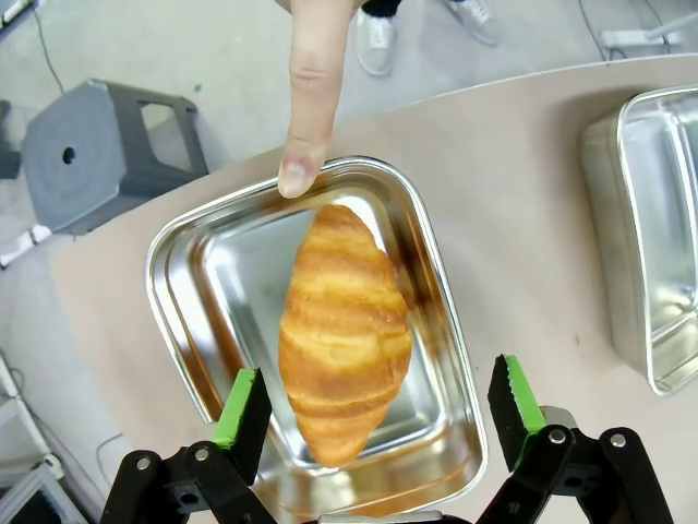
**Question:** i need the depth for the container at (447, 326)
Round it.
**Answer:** 17 cm

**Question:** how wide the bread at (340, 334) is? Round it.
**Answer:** 6 cm

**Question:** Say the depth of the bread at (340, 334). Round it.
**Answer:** 18 cm

